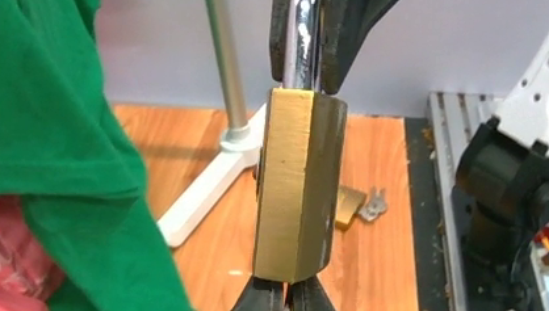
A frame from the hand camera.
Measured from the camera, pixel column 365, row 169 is 69 cm away.
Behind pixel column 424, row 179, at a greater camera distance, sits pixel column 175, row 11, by 11 cm.
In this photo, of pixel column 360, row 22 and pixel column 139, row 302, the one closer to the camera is pixel column 360, row 22.
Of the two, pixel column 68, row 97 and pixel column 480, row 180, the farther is pixel column 480, row 180.
